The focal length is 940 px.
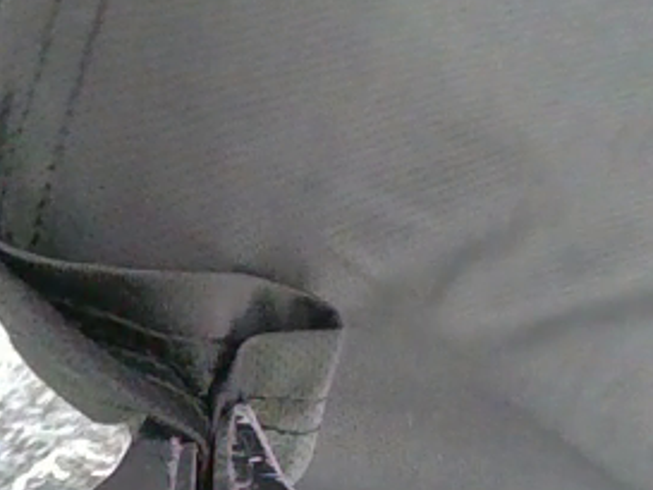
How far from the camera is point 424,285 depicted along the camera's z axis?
0.212 metres

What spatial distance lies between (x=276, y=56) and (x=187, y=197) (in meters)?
0.032

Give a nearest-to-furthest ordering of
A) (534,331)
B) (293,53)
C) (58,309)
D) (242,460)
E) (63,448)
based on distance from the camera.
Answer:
1. (242,460)
2. (58,309)
3. (293,53)
4. (63,448)
5. (534,331)

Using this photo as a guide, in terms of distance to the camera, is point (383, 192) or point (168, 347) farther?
point (383, 192)

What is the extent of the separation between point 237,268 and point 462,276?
0.054 m

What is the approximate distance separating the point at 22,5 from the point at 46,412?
87 mm

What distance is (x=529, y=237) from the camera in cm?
21.7

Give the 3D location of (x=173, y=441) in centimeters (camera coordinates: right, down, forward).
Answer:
(-2.0, 2.6, 12.1)

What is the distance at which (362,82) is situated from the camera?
18.6 centimetres

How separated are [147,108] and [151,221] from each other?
0.073 ft

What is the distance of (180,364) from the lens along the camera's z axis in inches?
6.36

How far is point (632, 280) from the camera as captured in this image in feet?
0.762

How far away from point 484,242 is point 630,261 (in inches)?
1.61

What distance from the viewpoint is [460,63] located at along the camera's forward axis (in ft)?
0.635

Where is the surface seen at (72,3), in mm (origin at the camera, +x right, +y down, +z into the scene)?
(-44, -42, 161)

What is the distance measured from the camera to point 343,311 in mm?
205

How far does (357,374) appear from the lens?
213mm

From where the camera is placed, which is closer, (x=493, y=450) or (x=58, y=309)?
(x=58, y=309)

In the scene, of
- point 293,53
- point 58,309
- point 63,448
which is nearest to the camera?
point 58,309

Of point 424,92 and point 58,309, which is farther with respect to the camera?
point 424,92

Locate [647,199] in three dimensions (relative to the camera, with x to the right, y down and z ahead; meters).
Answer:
(0.073, -0.010, 0.226)

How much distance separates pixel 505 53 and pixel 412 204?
0.035 m

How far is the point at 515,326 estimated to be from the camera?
225 millimetres
